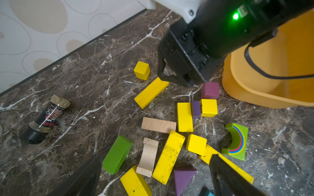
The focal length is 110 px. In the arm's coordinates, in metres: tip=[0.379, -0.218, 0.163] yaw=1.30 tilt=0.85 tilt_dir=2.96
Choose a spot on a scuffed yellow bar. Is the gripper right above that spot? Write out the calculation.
Scuffed yellow bar: at (168, 156)
Spot straight below the gripper: (162, 151)
Error right in the picture ≈ 0.011 m
Error up in the picture ≈ -0.010 m
Picture right, in the arm's axes = (cos(yaw), sin(yaw)) = (cos(1.30), sin(1.30)) = (0.267, 0.964)
Picture up, in the arm's axes = (-sin(yaw), cos(yaw)) = (-0.964, 0.267)
Move = error right · picture right + error up · picture up = 0.011 · (0.267, 0.964) + (-0.010) · (-0.964, 0.267) = (0.013, 0.008) m
Goal = tip + move = (0.379, -0.218) + (0.013, 0.008) = (0.392, -0.210) m
Length of the move = √(0.013² + 0.008²) = 0.015 m
Lined up (within 0.02 m)? 0.015 < 0.02, so yes
